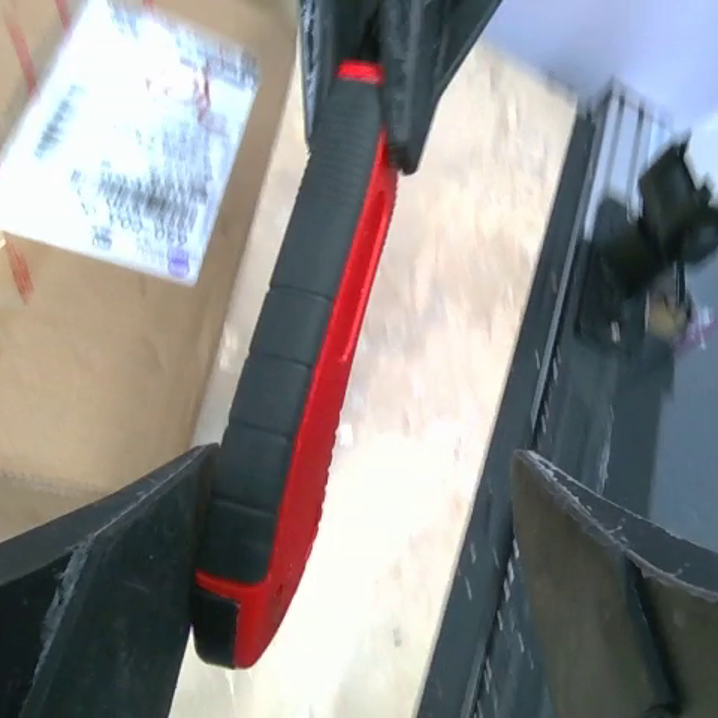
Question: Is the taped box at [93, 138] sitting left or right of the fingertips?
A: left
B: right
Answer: A

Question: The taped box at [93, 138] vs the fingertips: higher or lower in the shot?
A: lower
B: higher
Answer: B

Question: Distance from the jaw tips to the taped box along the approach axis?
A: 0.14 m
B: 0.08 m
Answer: A

